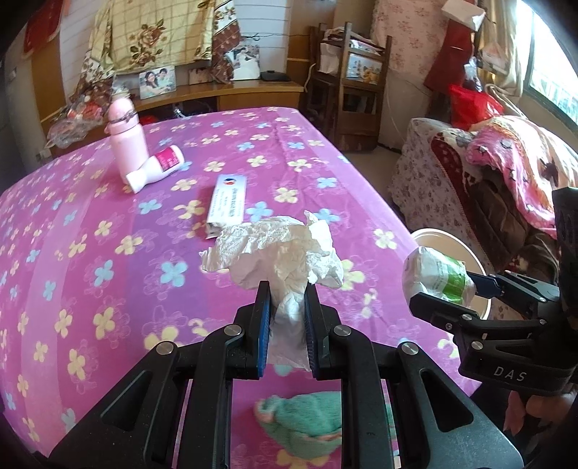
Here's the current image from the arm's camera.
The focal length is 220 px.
Q1. Range to the point at column 429, row 110? Tell me briefly.
A1. I'd estimate 1.173 meters.

Q2. Range to the point at column 415, row 110? Tell me briefly.
A2. 1.239 meters, roughly.

Q3. Camera distance of the point at column 136, row 92? Tell me briefly.
A3. Roughly 1.002 meters from the viewpoint.

Q4. Compute the norm of the vector from the point at column 415, row 110 to the point at column 136, row 92. Tell me briefly.
A4. approx 1.970 meters

Q5. How far does the point at column 225, row 106 lie from the point of view of this shot? Tell me briefly.
A5. 1.159 meters from the camera.

